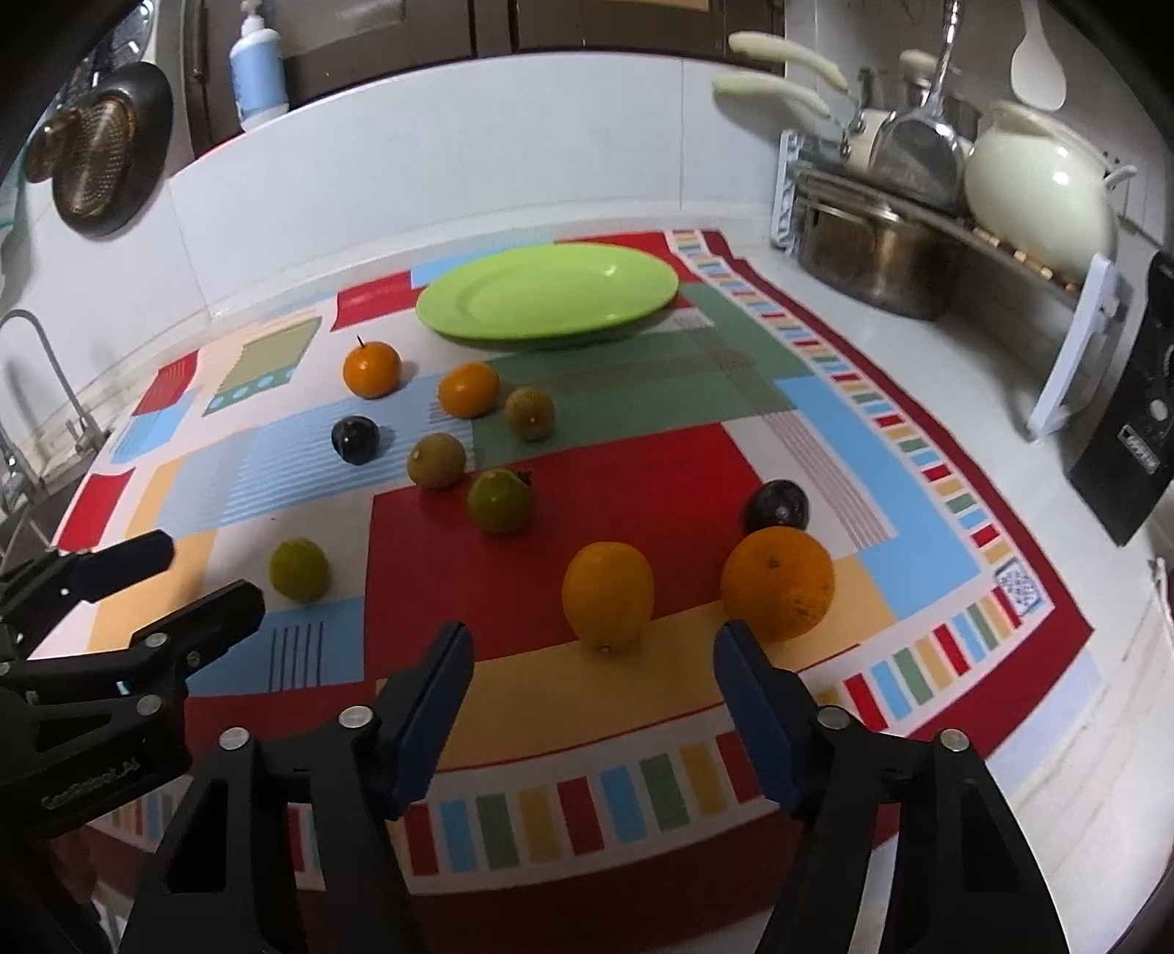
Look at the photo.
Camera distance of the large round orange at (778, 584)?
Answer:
Approximately 0.133m
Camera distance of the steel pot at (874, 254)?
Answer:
Approximately 0.327m
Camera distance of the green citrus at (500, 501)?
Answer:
Approximately 0.176m
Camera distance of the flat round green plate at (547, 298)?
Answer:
Approximately 0.348m
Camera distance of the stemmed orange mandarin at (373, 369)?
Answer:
Approximately 0.251m
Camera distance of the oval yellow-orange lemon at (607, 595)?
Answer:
Approximately 0.140m
